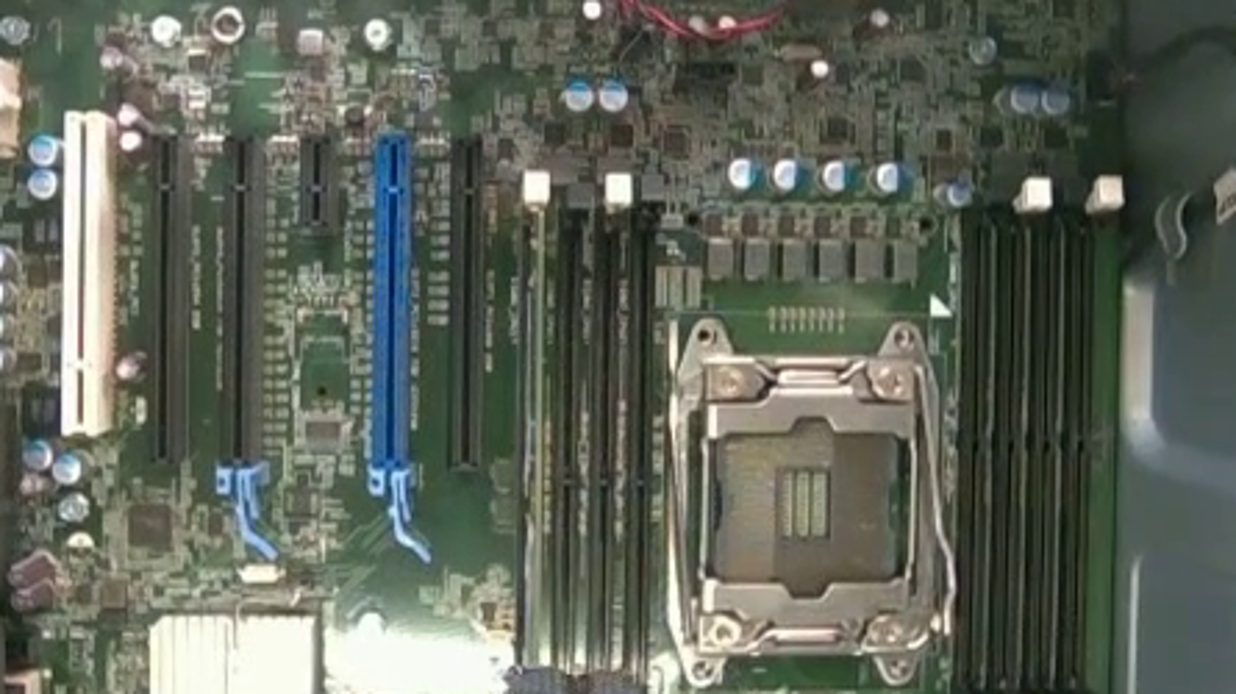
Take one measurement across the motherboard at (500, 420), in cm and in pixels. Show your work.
Physical size ≈ 30.7 cm
Edges: (25, 432), (1113, 406)
Apparent size = sqrt((1113 - 25)^2 + (432 - 406)^2) = 1088 px
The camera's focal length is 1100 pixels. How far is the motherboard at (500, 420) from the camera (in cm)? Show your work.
Distance = focal length * physical size / apparent size = 1100 * 30.7 / 1088 = 31.0 cm
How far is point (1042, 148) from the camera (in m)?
0.313
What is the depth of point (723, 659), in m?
0.310
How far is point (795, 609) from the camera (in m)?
0.306
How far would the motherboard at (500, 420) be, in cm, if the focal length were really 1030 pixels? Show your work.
Distance = focal length * physical size / apparent size = 1030 * 30.7 / 1088 = 29.1 cm
